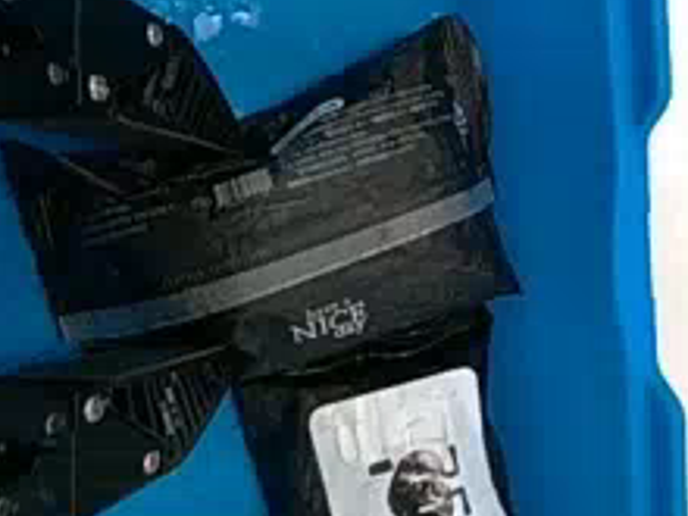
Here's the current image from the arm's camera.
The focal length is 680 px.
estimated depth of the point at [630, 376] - 18.8cm
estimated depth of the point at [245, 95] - 21.0cm
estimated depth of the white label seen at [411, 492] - 20.2cm
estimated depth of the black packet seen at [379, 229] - 19.2cm
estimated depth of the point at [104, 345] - 19.4cm
